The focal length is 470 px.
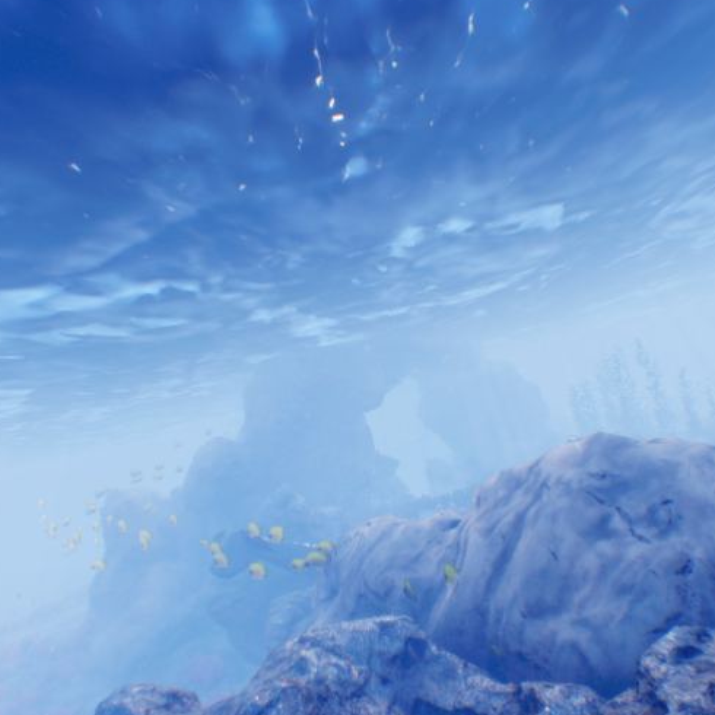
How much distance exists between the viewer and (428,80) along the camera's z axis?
29.7ft

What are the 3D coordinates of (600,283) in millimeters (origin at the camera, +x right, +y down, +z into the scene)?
(16663, -4904, 32352)

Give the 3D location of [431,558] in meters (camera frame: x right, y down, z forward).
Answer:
(1.58, 4.32, 9.62)

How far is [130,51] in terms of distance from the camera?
7.03 meters

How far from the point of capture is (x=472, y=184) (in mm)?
13489

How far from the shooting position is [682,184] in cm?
1752

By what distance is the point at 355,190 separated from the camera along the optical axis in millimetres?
12237

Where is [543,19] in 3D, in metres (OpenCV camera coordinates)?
(3.13, -5.61, 8.33)

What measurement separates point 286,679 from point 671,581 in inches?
209

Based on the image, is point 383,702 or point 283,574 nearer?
point 383,702

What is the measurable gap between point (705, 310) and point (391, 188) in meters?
84.8

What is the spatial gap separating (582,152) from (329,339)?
701 inches

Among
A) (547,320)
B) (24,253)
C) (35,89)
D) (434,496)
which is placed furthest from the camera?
(547,320)

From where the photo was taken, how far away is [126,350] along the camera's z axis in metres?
20.8

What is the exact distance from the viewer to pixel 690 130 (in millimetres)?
13555

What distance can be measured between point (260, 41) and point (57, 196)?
207 inches

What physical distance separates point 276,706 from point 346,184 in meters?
10.7

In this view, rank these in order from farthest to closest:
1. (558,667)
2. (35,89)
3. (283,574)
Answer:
(283,574), (35,89), (558,667)

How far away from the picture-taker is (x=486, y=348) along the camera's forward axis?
53458 millimetres

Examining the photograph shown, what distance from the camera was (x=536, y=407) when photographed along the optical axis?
40520 millimetres

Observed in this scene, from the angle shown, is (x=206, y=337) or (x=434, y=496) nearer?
(x=206, y=337)

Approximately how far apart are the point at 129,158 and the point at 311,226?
537cm

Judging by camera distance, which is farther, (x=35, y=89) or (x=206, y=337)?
(x=206, y=337)
